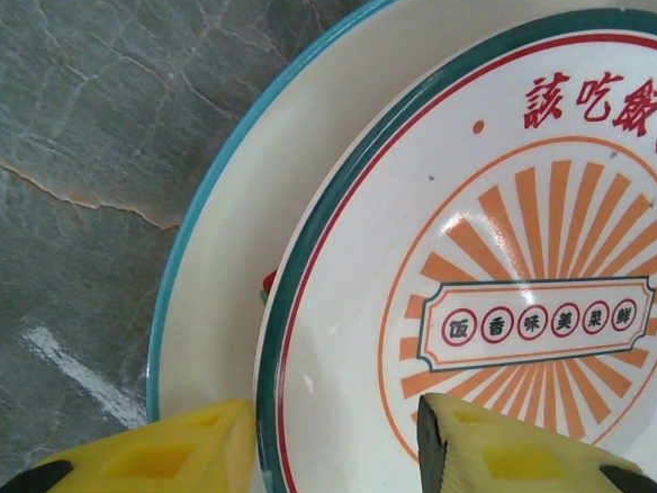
Which is the closer of the two, the surface at column 487, row 448 or the surface at column 226, row 211? Answer: the surface at column 487, row 448
From the surface at column 307, row 169, how far is the surface at column 636, row 299, in meters? Answer: 0.118 m
At what distance from the camera does the surface at column 425, row 111 appear, in meters? Answer: 0.098 m
How far is the surface at column 636, row 299 from me, looking through this camera, in meters? Answer: 0.143 m
What's the depth to the surface at column 307, row 169, in meters? Answer: 0.105 m
Please determine how far apart the surface at column 425, row 111 and the surface at column 487, row 448 are. (in meters) Answer: 0.068 m
